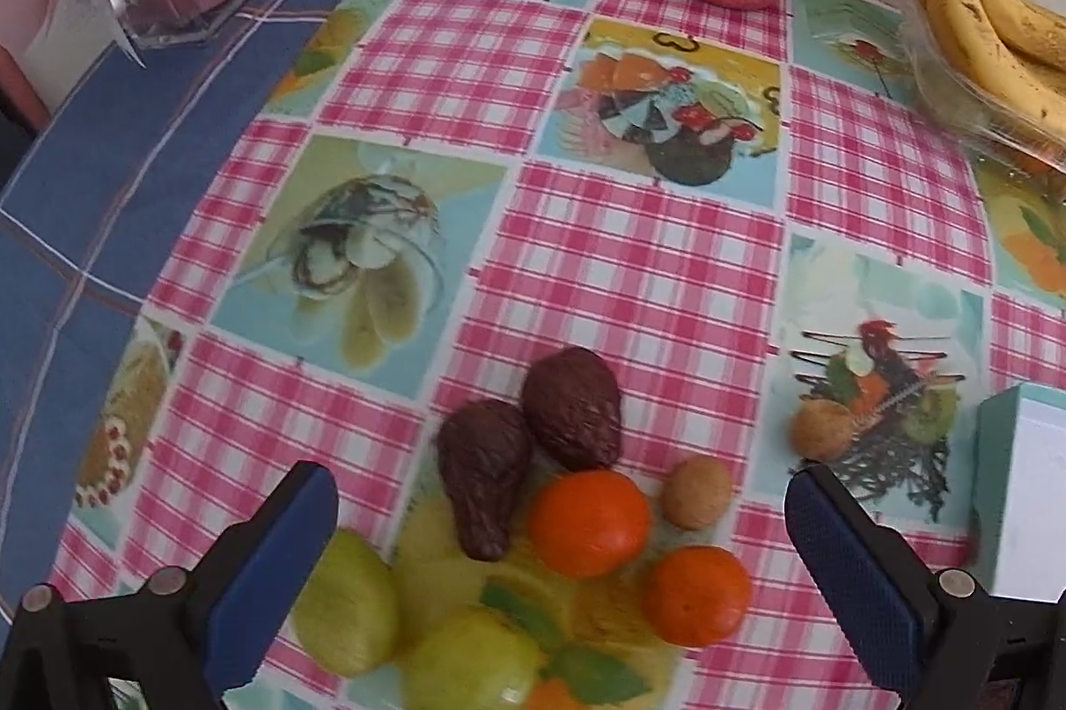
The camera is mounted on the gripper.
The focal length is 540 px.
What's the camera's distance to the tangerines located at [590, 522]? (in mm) 156
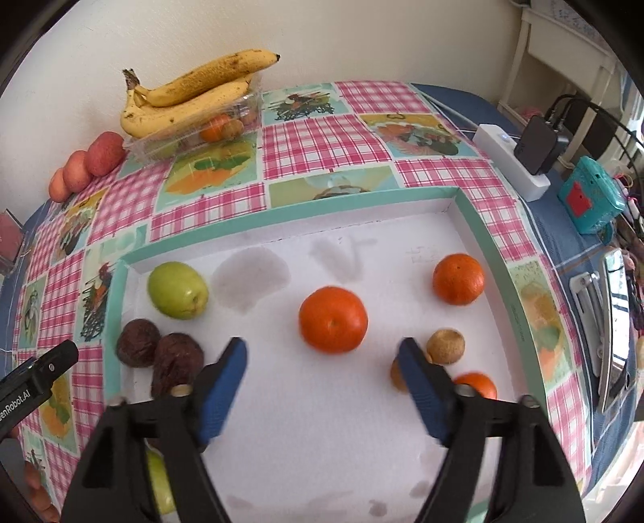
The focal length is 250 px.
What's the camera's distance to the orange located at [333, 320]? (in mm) 128
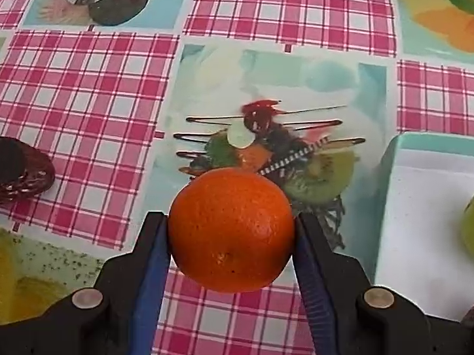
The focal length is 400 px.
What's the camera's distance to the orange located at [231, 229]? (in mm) 106
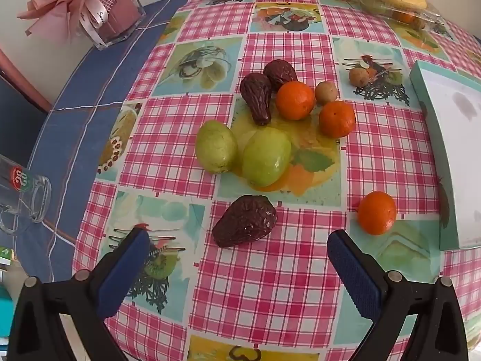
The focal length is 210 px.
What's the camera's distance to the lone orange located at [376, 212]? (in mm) 137
